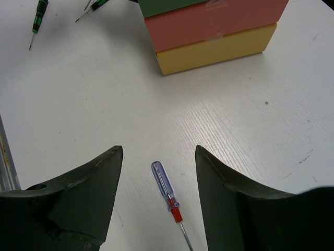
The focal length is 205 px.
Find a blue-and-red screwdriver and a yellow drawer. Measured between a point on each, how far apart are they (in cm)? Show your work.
Blue-and-red screwdriver: at (166, 189), depth ≈ 34.2 cm
Yellow drawer: at (213, 52), depth ≈ 36.1 cm
Offset in the image plane ≈ 25.1 cm
Depth offset = 36.1 - 34.2 = 1.9 cm
Total distance = sqrt(offset in the image plane^2 + depth offset^2) = sqrt(25.1^2 + 1.9^2) = 25.2 cm
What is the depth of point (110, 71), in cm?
43.3
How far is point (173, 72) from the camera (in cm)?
40.2
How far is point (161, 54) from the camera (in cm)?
34.3
